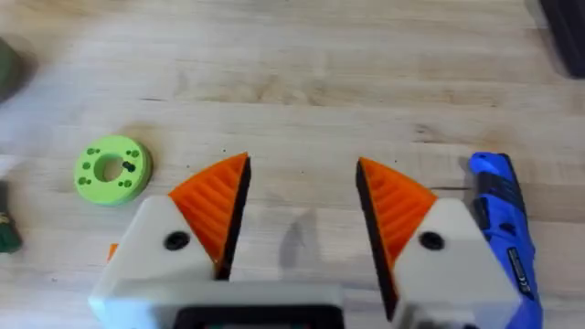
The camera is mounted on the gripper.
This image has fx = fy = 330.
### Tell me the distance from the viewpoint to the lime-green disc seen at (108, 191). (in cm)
40

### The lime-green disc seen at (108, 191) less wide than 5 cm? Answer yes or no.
no

